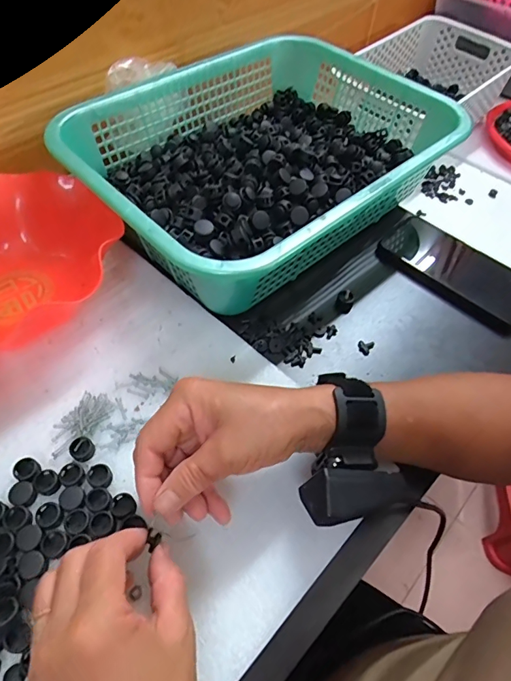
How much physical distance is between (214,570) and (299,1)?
97.2cm

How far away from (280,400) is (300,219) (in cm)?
19.9

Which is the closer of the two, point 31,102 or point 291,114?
point 31,102

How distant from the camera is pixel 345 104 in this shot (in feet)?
1.970

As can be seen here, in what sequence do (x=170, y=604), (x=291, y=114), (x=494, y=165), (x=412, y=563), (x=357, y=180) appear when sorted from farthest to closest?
(x=412, y=563)
(x=494, y=165)
(x=291, y=114)
(x=357, y=180)
(x=170, y=604)

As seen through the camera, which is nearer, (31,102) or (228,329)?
(228,329)

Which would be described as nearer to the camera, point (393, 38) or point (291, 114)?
point (291, 114)

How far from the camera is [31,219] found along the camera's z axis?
455 millimetres

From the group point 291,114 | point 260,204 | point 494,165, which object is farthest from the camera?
point 494,165

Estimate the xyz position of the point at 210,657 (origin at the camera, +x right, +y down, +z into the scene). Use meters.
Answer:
(-0.027, 0.195, 0.269)

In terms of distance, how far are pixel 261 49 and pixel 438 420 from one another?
530 mm

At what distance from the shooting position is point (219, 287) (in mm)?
389

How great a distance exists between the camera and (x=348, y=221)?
1.455 feet

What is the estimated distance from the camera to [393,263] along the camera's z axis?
0.490 meters

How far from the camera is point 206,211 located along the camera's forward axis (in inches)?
15.82

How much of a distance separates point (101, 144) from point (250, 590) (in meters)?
0.468

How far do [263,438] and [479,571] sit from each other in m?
1.082

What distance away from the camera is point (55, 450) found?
33.6 centimetres

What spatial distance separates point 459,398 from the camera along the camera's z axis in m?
0.308

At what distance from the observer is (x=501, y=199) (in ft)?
2.498

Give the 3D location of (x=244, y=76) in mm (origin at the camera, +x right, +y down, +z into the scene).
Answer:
(-14, -352, 583)

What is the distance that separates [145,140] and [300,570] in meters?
0.485

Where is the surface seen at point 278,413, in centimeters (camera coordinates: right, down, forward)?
(1.4, 4.4, 26.7)
